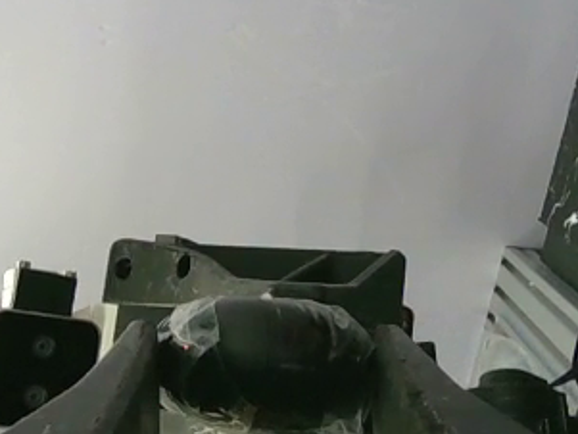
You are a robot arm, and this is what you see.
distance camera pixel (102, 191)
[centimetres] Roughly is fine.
69 centimetres.
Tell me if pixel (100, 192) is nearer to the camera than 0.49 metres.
No.
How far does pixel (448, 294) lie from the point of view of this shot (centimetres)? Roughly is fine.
76 centimetres.
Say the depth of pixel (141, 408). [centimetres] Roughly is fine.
10 centimetres.
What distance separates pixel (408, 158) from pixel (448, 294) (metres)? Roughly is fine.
0.15 metres.
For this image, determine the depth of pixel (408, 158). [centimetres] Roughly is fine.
71 centimetres.
